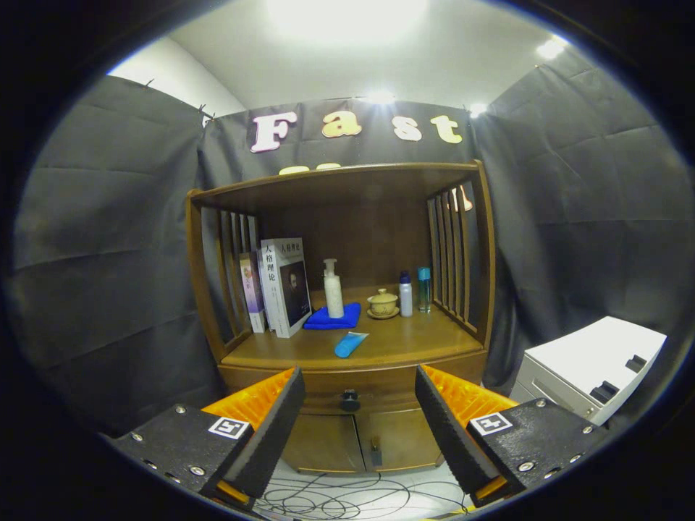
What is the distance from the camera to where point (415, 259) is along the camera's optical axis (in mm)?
722

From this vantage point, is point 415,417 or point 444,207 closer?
point 415,417

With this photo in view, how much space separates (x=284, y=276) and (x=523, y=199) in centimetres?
120.0

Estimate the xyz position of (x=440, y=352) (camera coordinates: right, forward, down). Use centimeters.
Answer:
(17.3, 38.7, 19.7)

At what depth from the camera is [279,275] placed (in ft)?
1.75

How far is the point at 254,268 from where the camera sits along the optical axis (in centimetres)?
57.2

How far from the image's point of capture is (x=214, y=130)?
108.3cm

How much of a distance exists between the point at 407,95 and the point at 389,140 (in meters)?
0.55

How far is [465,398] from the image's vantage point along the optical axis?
3.40 inches

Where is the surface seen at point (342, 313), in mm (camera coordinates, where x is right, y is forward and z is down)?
(-15, 629, 165)

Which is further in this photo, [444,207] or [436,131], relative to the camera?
[436,131]

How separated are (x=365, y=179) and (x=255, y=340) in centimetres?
48.2

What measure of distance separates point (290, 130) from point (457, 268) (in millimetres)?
1259

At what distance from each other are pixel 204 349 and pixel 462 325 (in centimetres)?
104.7

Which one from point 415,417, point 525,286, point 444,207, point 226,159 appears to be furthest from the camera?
point 226,159

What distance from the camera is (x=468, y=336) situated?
42.7cm

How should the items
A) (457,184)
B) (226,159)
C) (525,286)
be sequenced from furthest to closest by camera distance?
(226,159) > (525,286) > (457,184)

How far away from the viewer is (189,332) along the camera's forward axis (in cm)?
82.9

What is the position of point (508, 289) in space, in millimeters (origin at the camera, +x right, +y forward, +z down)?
(868, 1060, 168)

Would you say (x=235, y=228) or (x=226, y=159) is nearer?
(x=235, y=228)

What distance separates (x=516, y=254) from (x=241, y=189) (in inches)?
49.11

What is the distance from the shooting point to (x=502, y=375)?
98.6 cm

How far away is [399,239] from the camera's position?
722mm
